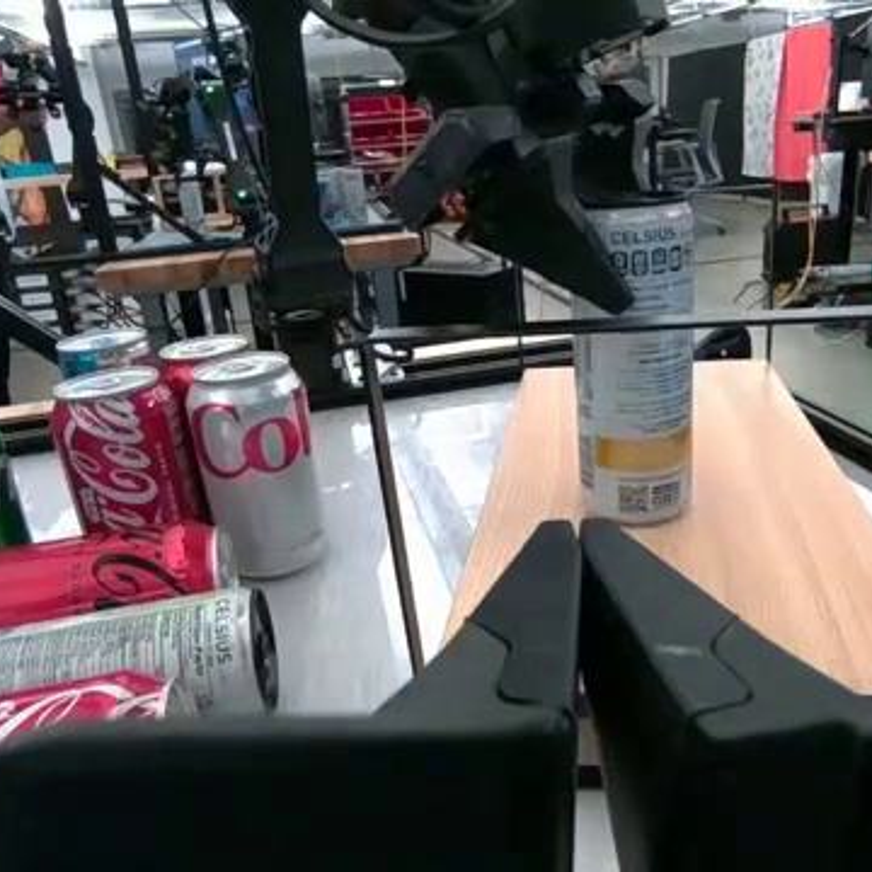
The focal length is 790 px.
Which direction, left or right, should a viewer glance to move from the pale can @ <630, 364> over to the silver-topped can @ <248, 408> in this picture?
A) right
B) left
=> B) left
If the image's left-right axis were reversed, which side of the silver-topped can @ <248, 408> would the pale can @ <630, 364> be on: left or right?
A) left
B) right
=> A) left
